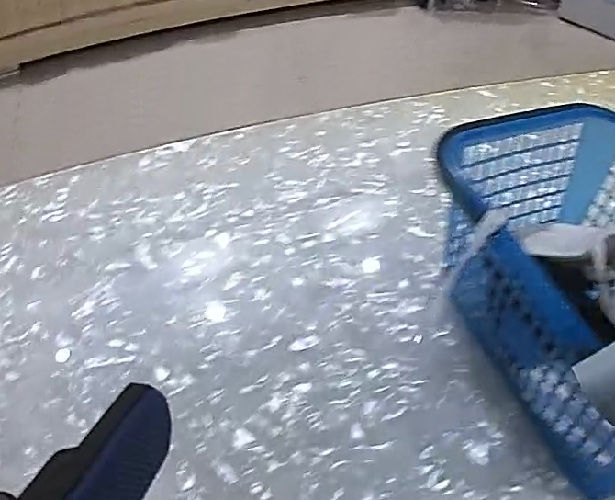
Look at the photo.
What's the distance to pixel (x=368, y=3) from the camera position?
Options: 53 cm | 180 cm | 29 cm | 98 cm
180 cm
So how far is pixel (x=368, y=3) from pixel (x=612, y=388)?
Options: 320 cm | 187 cm
187 cm
What's the distance from my viewpoint to pixel (x=128, y=398)?
Options: 10 cm | 6 cm | 3 cm
10 cm
